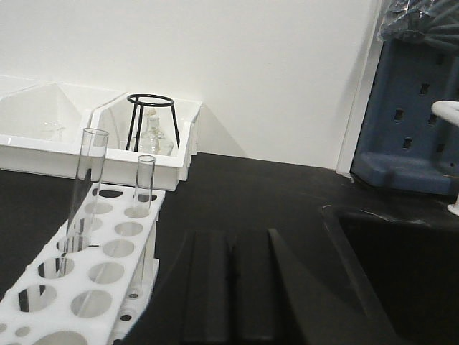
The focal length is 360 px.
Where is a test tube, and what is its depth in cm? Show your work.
Position in the image: (87, 185)
Opposite edges: (72, 251), (99, 129)
Size in the image = √((99 - 72)² + (251 - 129)²) = 125 px
True size ≈ 9.3 cm
Distance = focal length × true size / size in the image = 360 × 9.3 / 125 = 26.8 cm
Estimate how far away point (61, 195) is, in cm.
53.3
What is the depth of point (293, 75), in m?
0.73
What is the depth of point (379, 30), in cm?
62.6
